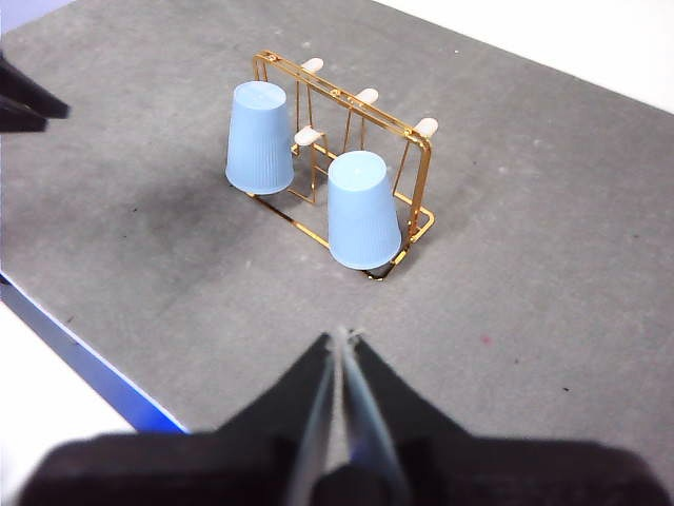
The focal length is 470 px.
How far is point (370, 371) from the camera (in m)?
0.104
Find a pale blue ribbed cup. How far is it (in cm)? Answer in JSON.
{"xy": [258, 169], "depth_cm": 51.1}
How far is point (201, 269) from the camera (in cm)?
54.6
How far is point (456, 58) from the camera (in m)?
0.796
